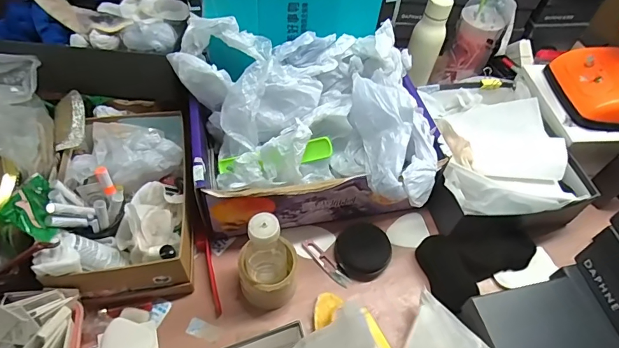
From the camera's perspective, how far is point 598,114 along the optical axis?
76.3 centimetres

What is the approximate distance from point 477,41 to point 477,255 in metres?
0.450

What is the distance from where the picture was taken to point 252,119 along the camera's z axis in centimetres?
65.1

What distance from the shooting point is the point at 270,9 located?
69.3cm

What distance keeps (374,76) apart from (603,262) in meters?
0.428

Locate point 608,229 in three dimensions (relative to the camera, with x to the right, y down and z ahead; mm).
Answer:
(403, 75, 555)

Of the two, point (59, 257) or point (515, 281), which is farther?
point (515, 281)

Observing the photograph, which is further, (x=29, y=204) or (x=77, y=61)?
(x=77, y=61)

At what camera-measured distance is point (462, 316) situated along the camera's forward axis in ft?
1.931

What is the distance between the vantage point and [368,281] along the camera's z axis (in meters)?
0.671

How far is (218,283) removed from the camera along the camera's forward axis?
2.141 feet

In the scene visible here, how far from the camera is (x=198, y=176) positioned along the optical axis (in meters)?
0.599

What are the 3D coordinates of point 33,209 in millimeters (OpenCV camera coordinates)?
(-373, 48, 555)

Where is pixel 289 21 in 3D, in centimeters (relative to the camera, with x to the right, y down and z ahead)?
(-3.5, -26.1, 70.8)

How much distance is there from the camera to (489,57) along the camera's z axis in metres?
0.887

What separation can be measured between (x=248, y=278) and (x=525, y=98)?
0.640 m

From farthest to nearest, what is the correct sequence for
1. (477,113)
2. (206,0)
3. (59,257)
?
(477,113) > (206,0) > (59,257)

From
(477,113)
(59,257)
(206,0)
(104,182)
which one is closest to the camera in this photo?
(59,257)

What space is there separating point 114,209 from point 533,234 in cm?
73.8

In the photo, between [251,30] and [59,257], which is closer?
[59,257]

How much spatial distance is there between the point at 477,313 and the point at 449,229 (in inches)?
6.35

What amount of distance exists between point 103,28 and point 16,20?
152mm

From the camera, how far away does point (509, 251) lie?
2.262 ft
